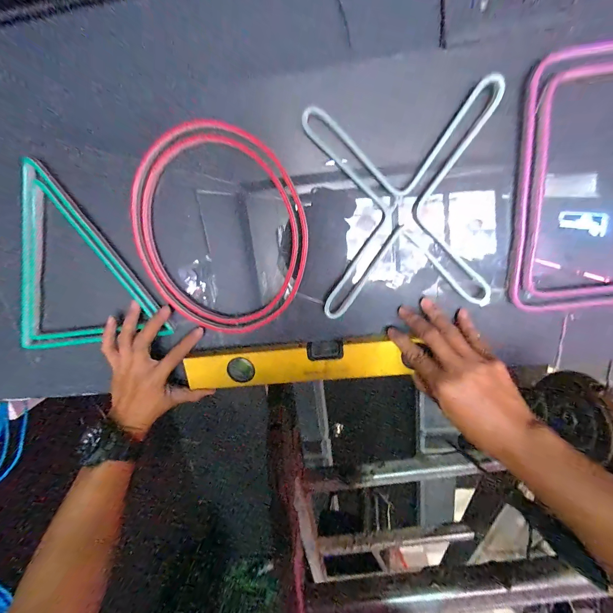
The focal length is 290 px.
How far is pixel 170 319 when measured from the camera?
15.44 inches

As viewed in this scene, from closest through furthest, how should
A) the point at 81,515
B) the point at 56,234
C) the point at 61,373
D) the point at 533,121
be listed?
the point at 533,121 < the point at 81,515 < the point at 56,234 < the point at 61,373

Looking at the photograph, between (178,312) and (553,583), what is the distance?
492mm

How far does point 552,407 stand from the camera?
0.342m

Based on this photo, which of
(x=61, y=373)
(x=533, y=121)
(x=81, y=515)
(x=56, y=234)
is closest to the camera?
(x=533, y=121)

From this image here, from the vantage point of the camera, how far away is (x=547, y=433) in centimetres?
28.9

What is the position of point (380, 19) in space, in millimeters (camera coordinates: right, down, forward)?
(75, -287, 295)

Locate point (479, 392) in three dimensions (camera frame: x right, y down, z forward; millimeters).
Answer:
(178, 88, 302)

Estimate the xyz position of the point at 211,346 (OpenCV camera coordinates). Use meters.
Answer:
(-0.130, 0.055, 0.402)

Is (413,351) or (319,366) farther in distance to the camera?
(319,366)

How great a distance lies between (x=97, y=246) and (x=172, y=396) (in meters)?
0.214

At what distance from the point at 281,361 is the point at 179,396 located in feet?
0.496

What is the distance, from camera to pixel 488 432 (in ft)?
0.981

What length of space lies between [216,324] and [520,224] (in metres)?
0.391

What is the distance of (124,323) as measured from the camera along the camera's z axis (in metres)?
0.377

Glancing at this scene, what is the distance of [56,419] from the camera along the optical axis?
24.37 inches

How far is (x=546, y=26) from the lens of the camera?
0.947 feet

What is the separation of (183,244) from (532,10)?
43.6 cm

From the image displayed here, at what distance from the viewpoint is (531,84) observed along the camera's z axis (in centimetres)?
29.1

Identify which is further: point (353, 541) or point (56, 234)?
point (353, 541)

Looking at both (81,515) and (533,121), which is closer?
(533,121)

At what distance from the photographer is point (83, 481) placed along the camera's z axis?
35.5 centimetres

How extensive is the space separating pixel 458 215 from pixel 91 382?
0.745 m
